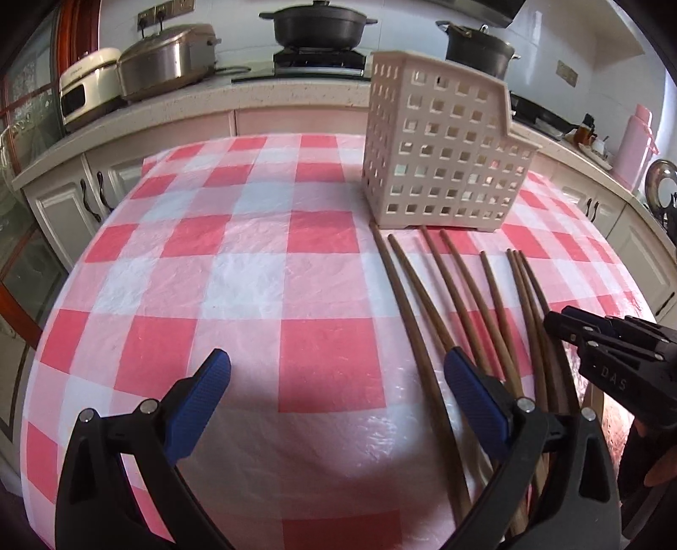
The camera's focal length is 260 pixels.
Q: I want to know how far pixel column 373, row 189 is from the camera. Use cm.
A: 21.7 cm
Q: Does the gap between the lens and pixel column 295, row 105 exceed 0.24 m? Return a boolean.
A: true
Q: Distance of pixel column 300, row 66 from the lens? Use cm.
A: 44.7 cm
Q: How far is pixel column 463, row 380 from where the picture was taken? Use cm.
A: 9.3 cm
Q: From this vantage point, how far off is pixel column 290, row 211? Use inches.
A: 9.1 in
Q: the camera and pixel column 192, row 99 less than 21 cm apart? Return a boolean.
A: false
